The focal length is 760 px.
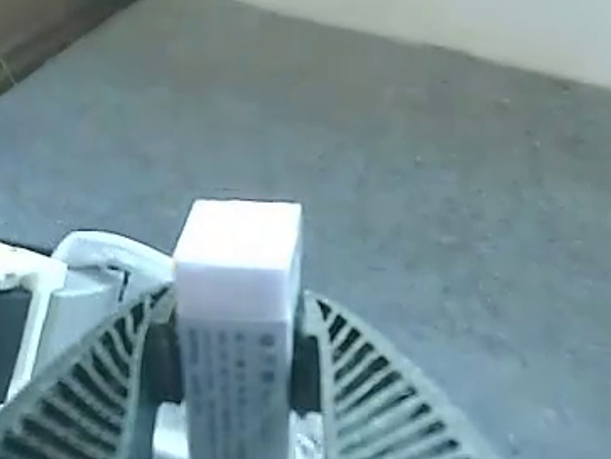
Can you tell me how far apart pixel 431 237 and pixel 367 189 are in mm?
63

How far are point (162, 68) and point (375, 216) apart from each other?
29.1 centimetres

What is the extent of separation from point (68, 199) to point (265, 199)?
0.163 meters

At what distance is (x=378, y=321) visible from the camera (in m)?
0.450

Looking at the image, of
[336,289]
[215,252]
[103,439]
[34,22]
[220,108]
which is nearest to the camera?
[103,439]

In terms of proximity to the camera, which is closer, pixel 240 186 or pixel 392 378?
pixel 392 378

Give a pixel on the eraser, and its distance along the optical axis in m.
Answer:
(237, 375), 0.122 m

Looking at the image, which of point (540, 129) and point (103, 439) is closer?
point (103, 439)

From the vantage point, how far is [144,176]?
1.915 ft

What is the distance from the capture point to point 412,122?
568mm

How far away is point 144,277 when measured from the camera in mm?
240

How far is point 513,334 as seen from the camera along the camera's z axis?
42.9 centimetres

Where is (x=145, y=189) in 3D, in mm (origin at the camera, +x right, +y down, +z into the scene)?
(-121, -30, 574)

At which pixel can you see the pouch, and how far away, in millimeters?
[102, 265], 234 millimeters

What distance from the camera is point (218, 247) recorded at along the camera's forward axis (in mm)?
116

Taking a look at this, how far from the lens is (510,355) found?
42.1cm

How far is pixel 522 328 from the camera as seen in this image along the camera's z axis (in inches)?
16.93

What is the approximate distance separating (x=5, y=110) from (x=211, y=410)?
25.15 inches

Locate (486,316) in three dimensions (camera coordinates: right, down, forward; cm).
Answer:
(10.2, 4.9, 43.9)
